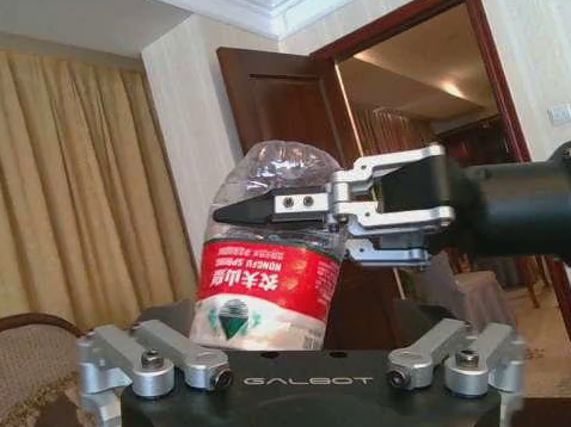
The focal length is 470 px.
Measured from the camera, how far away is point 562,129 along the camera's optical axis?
2052mm

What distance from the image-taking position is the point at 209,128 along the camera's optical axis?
2246 mm

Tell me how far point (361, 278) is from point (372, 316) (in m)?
0.203

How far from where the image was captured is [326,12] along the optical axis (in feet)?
8.631

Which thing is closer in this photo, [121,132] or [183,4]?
[183,4]

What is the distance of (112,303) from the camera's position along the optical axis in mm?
2436

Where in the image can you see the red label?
[265, 268]

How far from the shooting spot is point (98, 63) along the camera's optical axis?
272.1 centimetres

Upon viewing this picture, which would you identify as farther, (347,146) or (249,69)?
(347,146)

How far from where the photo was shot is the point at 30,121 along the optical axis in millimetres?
2299

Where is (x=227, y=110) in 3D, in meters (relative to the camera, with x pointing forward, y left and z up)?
(2.189, 0.273, 0.485)

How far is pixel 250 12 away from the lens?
2.647 metres

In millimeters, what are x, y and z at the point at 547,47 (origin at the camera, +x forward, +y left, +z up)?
(2041, -1131, 720)

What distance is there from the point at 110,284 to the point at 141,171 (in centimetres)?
70.7

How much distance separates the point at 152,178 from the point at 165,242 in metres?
0.403

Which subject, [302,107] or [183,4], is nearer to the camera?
[183,4]

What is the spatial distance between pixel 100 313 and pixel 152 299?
31.2cm

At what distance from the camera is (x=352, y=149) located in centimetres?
260.2
